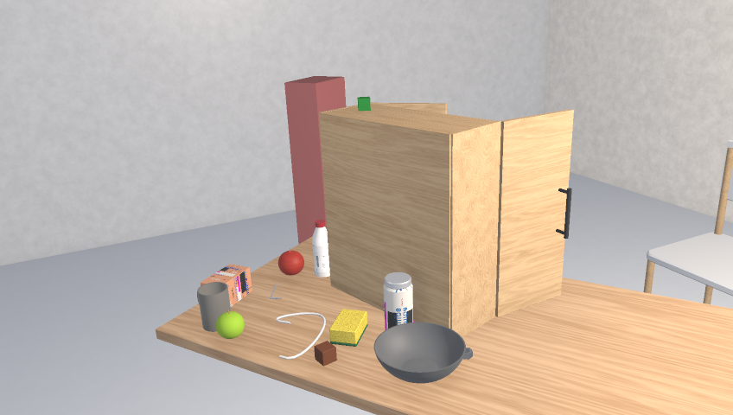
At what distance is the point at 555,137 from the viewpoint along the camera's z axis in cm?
137.7

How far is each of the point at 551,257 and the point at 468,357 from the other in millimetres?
365

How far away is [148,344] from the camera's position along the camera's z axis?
2710mm

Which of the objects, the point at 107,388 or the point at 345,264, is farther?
the point at 107,388

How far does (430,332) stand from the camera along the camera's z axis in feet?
4.33

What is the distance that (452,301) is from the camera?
131.7 cm

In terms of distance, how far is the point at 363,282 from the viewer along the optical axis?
153.5 centimetres

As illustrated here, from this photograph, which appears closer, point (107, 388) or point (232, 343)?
point (232, 343)

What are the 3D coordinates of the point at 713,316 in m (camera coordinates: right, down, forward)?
(0.818, 0.258, 1.409)

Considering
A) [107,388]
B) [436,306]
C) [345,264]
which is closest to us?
[436,306]

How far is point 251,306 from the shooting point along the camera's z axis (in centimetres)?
155.8

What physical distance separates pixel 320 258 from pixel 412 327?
0.45 metres

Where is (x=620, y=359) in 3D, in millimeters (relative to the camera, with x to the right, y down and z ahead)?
(537, 321, 1264)

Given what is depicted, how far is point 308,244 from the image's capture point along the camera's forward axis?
1.94m

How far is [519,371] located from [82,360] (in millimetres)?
2102

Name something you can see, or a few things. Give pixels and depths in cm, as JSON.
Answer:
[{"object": "block", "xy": [325, 353], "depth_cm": 128.0}, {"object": "sponge", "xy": [348, 328], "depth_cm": 135.7}, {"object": "mug", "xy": [213, 303], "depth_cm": 142.0}]

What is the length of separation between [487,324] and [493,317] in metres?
0.04

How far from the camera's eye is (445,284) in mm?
1313
